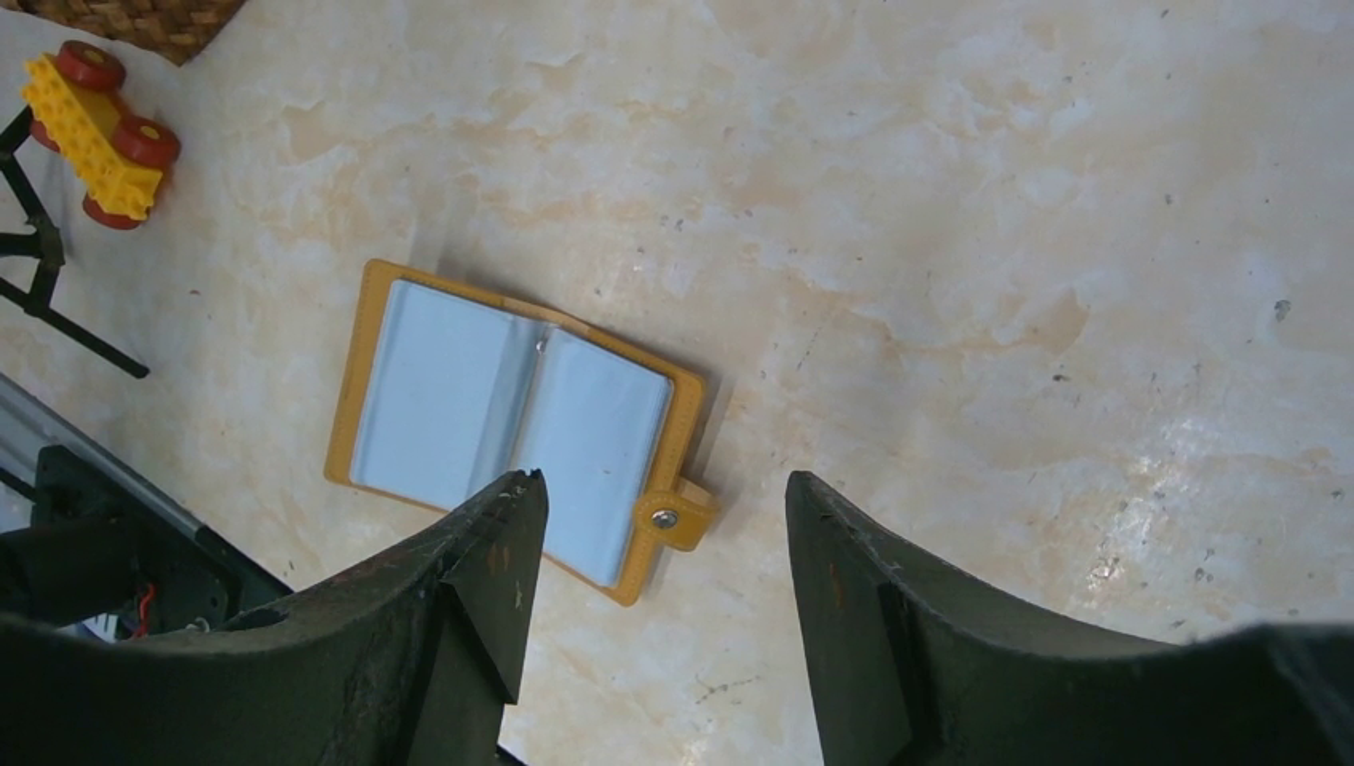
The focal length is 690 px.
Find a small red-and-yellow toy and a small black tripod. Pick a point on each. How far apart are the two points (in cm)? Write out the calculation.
Small red-and-yellow toy: at (120, 147), depth ≈ 36.8 cm
Small black tripod: at (40, 243), depth ≈ 41.9 cm
Difference across the image ≈ 9.9 cm
Depth difference = 41.9 - 36.8 = 5.1 cm
Distance = sqrt(difference across the image^2 + depth difference^2) = sqrt(9.9^2 + 5.1^2) = 11.1 cm
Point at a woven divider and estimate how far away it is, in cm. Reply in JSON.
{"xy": [171, 39], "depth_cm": 34.8}
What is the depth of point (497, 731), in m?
0.112
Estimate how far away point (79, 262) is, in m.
0.438
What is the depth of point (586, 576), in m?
0.290
